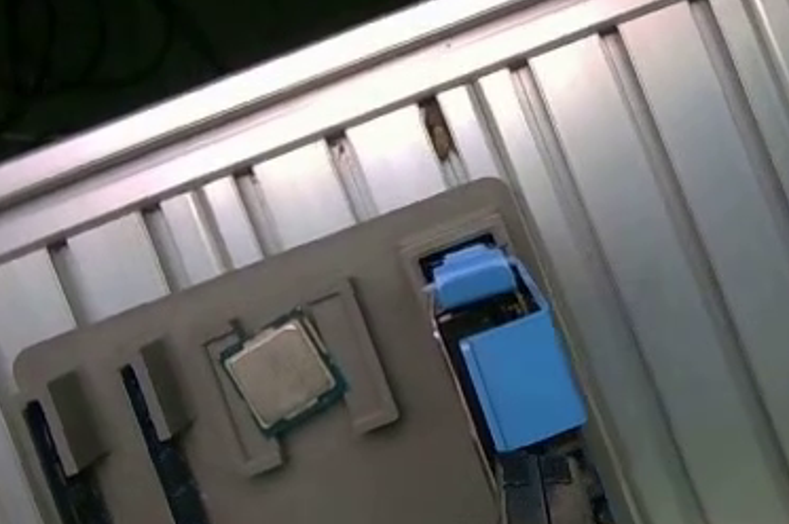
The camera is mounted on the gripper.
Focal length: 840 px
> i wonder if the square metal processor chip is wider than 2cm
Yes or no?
yes
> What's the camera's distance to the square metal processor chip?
31.4cm
